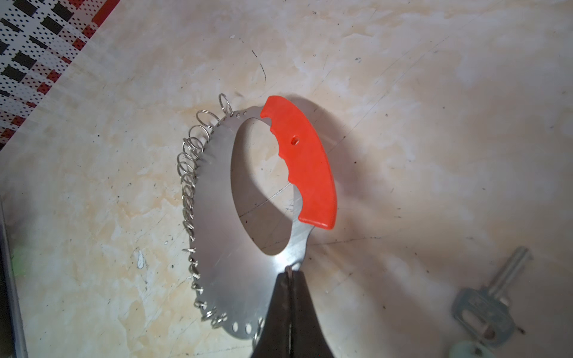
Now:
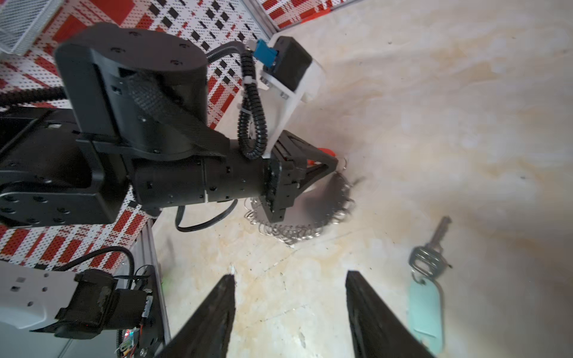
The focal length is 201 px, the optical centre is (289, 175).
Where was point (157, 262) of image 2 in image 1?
[4, 218]
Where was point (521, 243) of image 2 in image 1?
out of view
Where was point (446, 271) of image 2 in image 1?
[514, 337]
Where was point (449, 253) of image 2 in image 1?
[521, 309]
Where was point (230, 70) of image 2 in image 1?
out of view
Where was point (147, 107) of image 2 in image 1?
moved
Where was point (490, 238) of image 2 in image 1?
out of view
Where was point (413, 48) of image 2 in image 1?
out of view
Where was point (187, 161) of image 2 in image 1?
moved
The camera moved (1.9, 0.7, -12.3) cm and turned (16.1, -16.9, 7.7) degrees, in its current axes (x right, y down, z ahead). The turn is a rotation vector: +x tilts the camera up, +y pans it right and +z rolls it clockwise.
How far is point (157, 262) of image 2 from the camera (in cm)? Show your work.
In image 1: (4, 218)
Lens distortion: small
Without the rotation = (4, 218) rotated by (-16.1, 16.9, -7.7) degrees = (123, 289)
Shift in x = 123 − 157 = -34 px
Pixels from centre = 123 − 289 = -166 px
Depth = (focal length × move right − pixels from centre × move ahead) / shift = (201 × 1.9 − (-166) × (-12.3)) / (-34) = (381.9 − 2041.8) / (-34) = -1659.9 / (-34) = 48.8 cm
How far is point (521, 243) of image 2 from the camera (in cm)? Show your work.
In image 1: out of view, so can't triangulate
Depth by eye ≈ 14.5 cm
